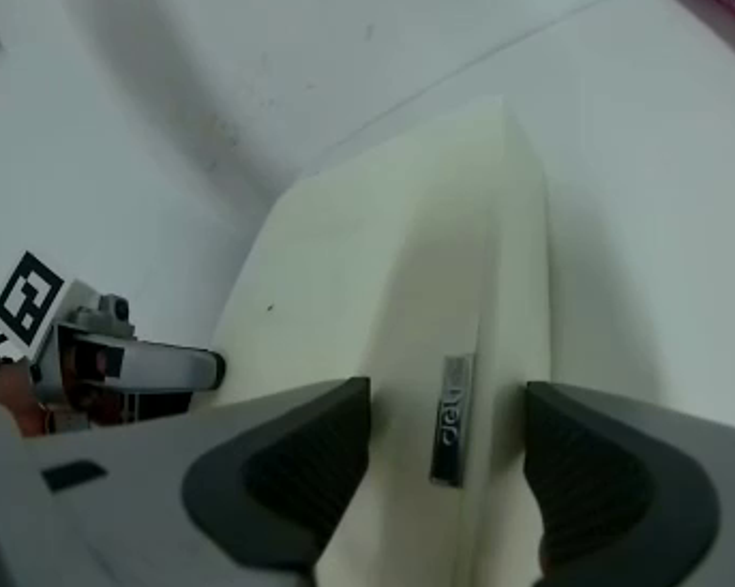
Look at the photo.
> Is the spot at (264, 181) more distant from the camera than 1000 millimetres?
No
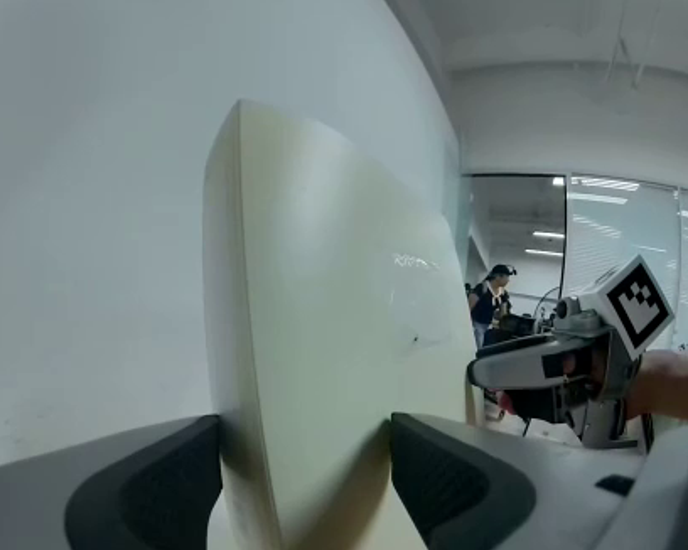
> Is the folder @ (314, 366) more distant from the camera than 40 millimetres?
Yes
